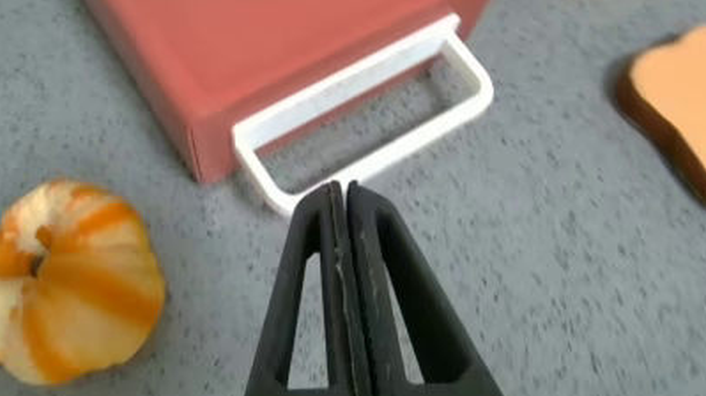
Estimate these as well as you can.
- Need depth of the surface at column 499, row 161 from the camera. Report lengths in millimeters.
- 374 mm
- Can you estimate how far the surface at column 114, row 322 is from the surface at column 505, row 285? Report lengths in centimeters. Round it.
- 22 cm
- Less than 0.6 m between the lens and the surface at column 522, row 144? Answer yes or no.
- yes
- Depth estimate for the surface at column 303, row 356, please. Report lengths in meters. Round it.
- 0.31 m
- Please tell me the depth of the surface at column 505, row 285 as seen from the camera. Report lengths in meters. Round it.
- 0.34 m
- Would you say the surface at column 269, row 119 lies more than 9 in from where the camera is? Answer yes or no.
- yes
